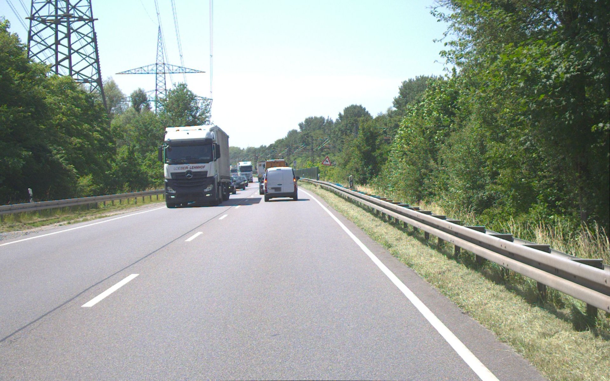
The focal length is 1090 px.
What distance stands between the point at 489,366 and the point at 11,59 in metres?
52.2

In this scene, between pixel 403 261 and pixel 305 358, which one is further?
pixel 403 261

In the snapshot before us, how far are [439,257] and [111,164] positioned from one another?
61632mm

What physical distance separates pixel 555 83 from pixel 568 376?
11326 millimetres

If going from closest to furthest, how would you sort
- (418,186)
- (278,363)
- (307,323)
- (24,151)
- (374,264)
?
(278,363)
(307,323)
(374,264)
(418,186)
(24,151)

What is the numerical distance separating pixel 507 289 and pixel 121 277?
5.66 meters

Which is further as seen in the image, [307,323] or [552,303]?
[552,303]

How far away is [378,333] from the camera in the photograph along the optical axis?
34.1 feet

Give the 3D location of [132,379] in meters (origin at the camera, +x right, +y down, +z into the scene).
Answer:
(-1.26, 1.42, 8.08)

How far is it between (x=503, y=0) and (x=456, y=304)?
34.8 feet

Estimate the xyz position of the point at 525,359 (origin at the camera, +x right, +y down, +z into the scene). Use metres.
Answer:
(1.81, 1.40, 8.83)

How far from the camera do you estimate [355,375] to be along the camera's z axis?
8.25 m

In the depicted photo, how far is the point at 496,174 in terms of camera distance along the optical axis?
30542 millimetres

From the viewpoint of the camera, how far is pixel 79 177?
205 ft

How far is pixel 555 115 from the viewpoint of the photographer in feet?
65.2

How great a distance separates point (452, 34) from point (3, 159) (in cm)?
2869

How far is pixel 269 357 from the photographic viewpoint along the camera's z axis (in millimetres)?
8984

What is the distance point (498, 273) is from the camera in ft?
46.5

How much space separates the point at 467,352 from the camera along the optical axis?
9.31 m

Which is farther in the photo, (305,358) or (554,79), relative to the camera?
(554,79)

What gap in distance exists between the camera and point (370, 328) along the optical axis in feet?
35.0

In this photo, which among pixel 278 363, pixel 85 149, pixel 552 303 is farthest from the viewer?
pixel 85 149

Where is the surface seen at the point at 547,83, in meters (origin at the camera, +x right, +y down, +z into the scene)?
(4.20, -1.75, 18.71)
